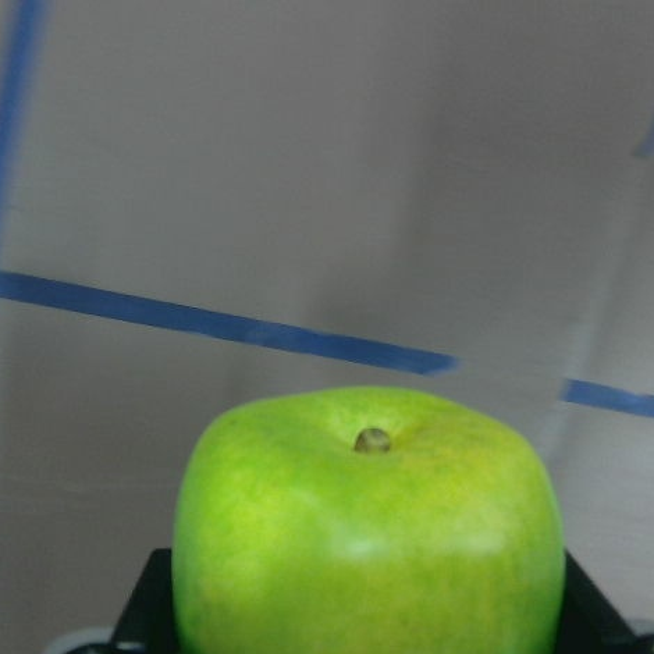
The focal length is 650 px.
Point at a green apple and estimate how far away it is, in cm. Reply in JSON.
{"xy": [373, 528], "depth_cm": 11.9}
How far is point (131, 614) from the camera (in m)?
0.120
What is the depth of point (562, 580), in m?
0.131
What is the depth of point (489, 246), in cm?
25.8
